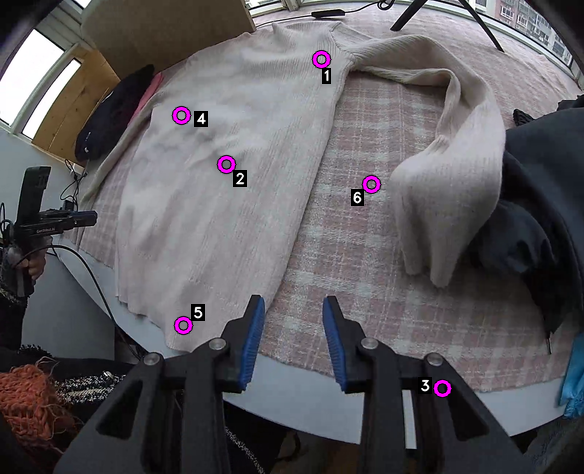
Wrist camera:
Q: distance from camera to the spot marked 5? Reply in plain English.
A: The distance between the lens and the spot marked 5 is 194 mm.
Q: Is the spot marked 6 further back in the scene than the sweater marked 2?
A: No
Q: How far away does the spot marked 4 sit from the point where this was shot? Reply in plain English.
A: The camera sees the spot marked 4 at a depth of 295 mm.
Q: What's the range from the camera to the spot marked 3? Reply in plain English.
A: The spot marked 3 has a depth from the camera of 49 mm.
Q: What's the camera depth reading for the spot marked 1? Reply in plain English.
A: The estimated depth of the spot marked 1 from the camera is 231 mm.
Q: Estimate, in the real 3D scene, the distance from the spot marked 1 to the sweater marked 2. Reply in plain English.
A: As the crow flies, the spot marked 1 to the sweater marked 2 is 202 mm.
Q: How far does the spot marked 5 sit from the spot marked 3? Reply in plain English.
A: The 3D distance between the spot marked 3 and the spot marked 5 comes to 219 mm.
